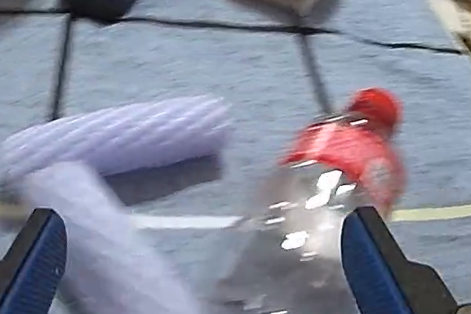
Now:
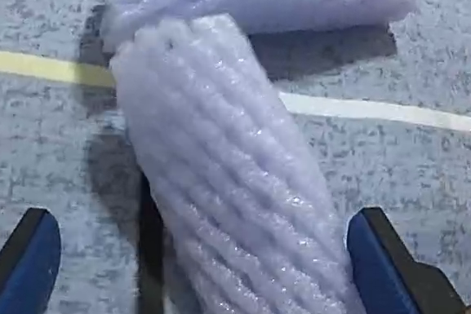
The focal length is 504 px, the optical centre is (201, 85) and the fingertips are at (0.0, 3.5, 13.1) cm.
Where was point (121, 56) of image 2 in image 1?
[22, 197]
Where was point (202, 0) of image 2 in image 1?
[61, 158]
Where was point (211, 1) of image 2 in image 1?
[67, 158]
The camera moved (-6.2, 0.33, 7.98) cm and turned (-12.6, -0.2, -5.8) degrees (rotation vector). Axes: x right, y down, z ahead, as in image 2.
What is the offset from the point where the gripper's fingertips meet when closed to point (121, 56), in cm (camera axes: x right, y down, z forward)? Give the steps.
Same point in image 1: (22, 197)
Lens distortion: too large to triangulate
Depth: about 12.0 cm
Right of the camera = (x - centre x) * depth / focal length = (121 - 201) * 12.0 / 504 = -1.9 cm
Down from the camera = (y - centre y) * depth / focal length = (56 - 85) * 12.0 / 504 = -0.7 cm
Offset = (right, down, depth) - fingertips = (-1.9, -0.7, 12.0) - (0.0, 3.5, 13.1) = (-1.9, -4.2, -1.1) cm
Between the fingers? no
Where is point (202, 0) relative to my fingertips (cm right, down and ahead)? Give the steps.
Same point in image 1: (61, 158)
Lens distortion: small
With the camera's turn undone = (61, 158) rotated by (12.6, 0.2, 5.8) degrees = (62, 32)
Disparity in x = 62 - 202 = -140 px
Pixels from centre = 62 - 201 = -139 px
Depth = (focal length * move right - pixels from centre * move ahead) / disparity = (504 * (-6.2) - (-139) * 7.98) / (-140) = (-3124.8 - (-1109.22)) / (-140) = -2015.58 / (-140) = 14.4 cm
Right of the camera = (x - centre x) * depth / focal length = (202 - 201) * 14.4 / 504 = 0.0 cm
Down from the camera = (y - centre y) * depth / focal length = (0 - 85) * 14.4 / 504 = -2.4 cm
Offset = (right, down, depth) - fingertips = (0.0, -2.4, 14.4) - (0.0, 3.5, 13.1) = (0.0, -5.9, 1.3) cm
Between the fingers? no
